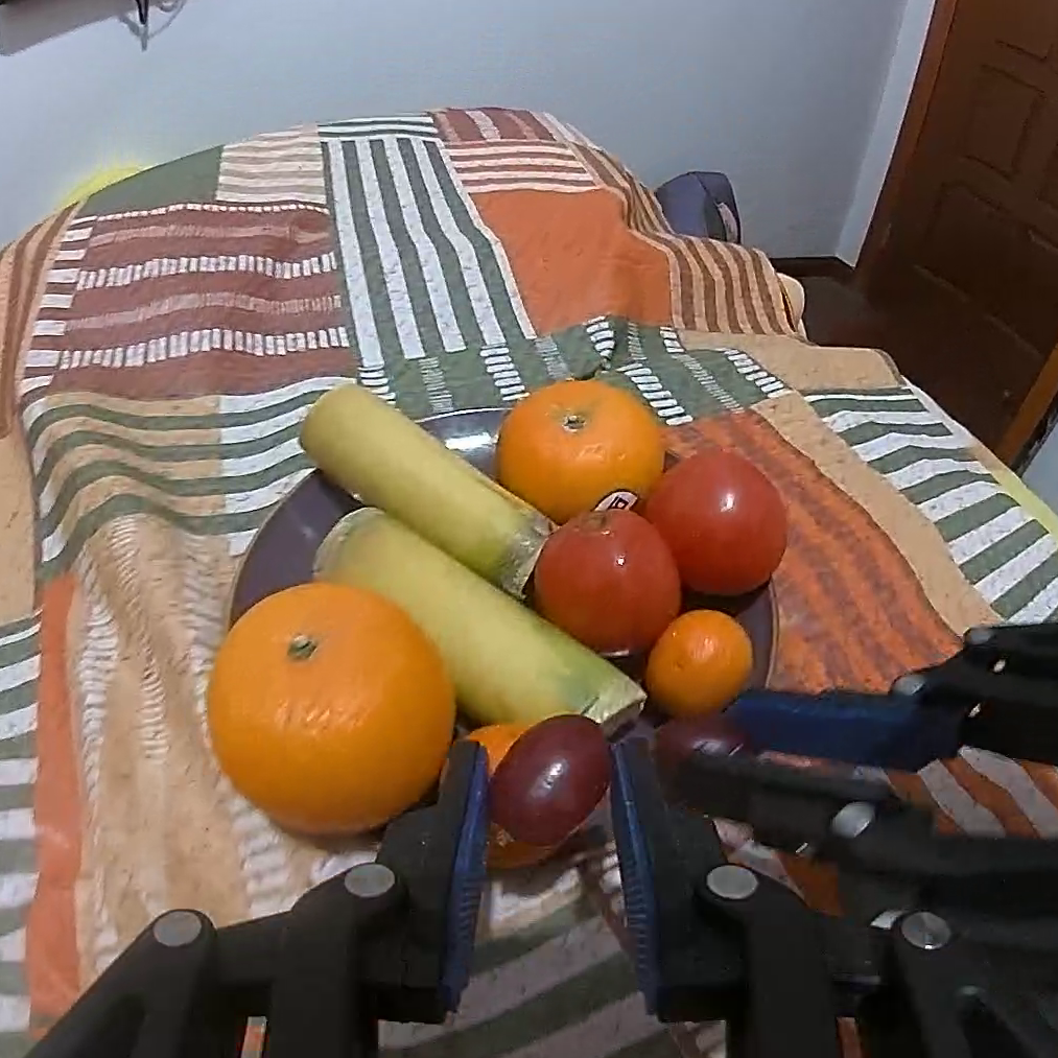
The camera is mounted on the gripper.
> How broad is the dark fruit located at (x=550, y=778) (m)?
0.020
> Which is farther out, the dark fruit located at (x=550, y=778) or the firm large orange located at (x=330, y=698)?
firm large orange
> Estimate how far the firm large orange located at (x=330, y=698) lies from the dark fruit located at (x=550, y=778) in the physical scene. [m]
0.057
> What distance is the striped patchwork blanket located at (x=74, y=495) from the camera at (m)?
0.215
